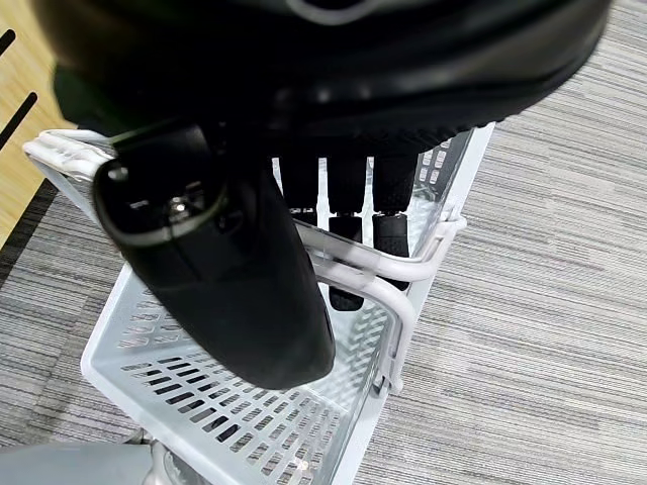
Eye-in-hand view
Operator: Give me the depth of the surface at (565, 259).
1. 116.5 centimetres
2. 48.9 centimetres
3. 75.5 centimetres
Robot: 3. 75.5 centimetres
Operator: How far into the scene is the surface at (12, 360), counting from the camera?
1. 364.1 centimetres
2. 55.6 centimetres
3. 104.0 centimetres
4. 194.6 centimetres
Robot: 2. 55.6 centimetres
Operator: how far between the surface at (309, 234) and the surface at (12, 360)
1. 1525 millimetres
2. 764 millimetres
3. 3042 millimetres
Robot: 2. 764 millimetres
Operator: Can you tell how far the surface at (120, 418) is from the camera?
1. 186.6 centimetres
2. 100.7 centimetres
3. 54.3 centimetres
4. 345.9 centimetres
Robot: 3. 54.3 centimetres
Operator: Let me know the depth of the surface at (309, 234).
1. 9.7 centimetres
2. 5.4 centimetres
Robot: 1. 9.7 centimetres
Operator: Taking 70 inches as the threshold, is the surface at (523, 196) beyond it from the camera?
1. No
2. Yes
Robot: 1. No
